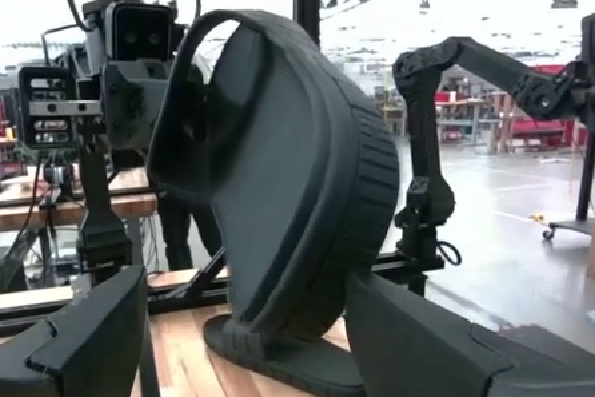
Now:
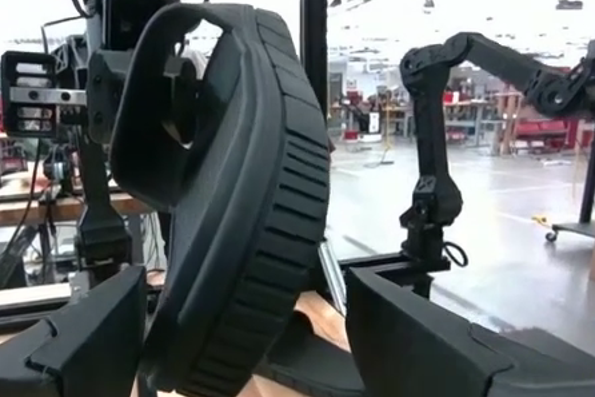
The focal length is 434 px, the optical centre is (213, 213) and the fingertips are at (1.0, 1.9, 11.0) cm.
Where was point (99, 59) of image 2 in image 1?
[114, 70]
